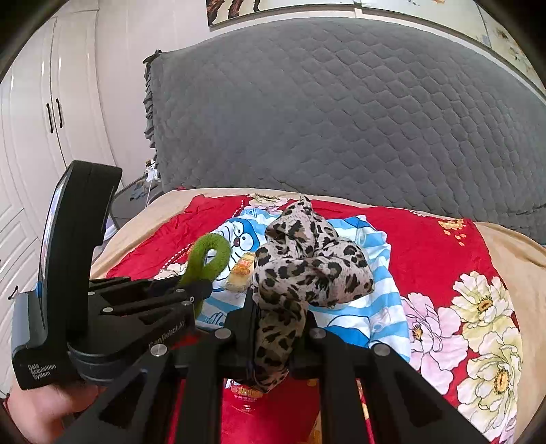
Of the spot at pixel (325, 108) and the spot at pixel (277, 413), the more remote from the camera is the spot at pixel (325, 108).
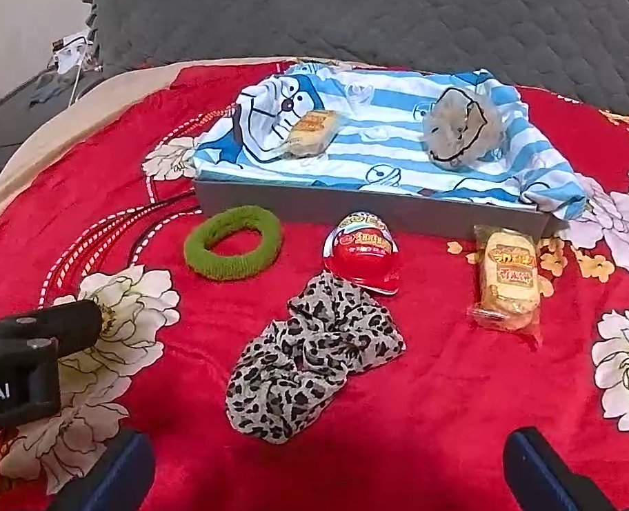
Of the spot at pixel (148, 198) and the spot at pixel (566, 243), the more remote from the camera is the spot at pixel (148, 198).
